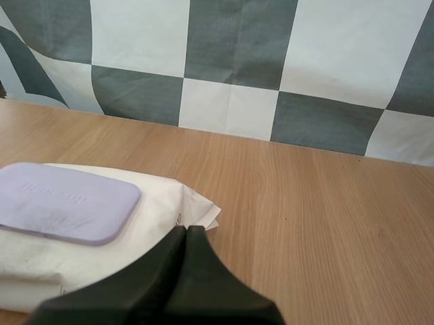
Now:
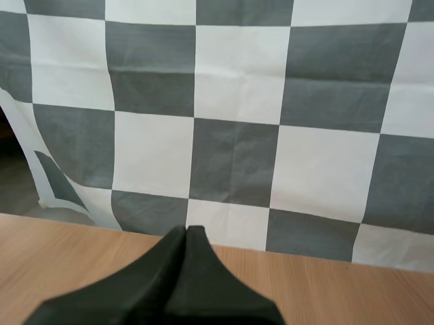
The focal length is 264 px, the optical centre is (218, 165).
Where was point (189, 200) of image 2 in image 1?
[184, 79]
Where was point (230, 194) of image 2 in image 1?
[233, 73]
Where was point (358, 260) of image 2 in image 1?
[372, 153]
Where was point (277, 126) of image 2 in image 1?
out of view
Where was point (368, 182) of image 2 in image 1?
[406, 55]
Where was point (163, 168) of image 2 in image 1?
[153, 38]
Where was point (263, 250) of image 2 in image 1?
[267, 140]
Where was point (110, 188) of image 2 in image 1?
[89, 63]
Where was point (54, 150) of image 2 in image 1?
[13, 10]
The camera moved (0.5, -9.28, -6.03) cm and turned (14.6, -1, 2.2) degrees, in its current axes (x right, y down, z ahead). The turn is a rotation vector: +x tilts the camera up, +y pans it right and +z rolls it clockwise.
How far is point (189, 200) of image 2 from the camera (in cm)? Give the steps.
Match in image 1: (184, 79)
Lens distortion: small
With the camera's turn undone = (184, 79) rotated by (-14.6, 1, -2.2) degrees = (188, 150)
Parallax in y = 150 - 200 = -50 px
Pixels from centre = 150 - 165 = -15 px
Depth = (focal length * move down - pixels from centre * move ahead) / parallax = (264 * (-9.28) - (-15) * (-6.03)) / (-50) = (-2449.92 - 90.45) / (-50) = -2540.37 / (-50) = 50.8 cm
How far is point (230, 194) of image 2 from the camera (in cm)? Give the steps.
Match in image 1: (233, 73)
Lens distortion: small
With the camera's turn undone = (233, 73) rotated by (-14.6, 1, -2.2) degrees = (235, 143)
Parallax in y = 143 - 194 = -51 px
Pixels from centre = 143 - 165 = -22 px
Depth = (focal length * move down - pixels from centre * move ahead) / parallax = (264 * (-9.28) - (-22) * (-6.03)) / (-51) = (-2449.92 - 132.66) / (-51) = -2582.58 / (-51) = 50.6 cm
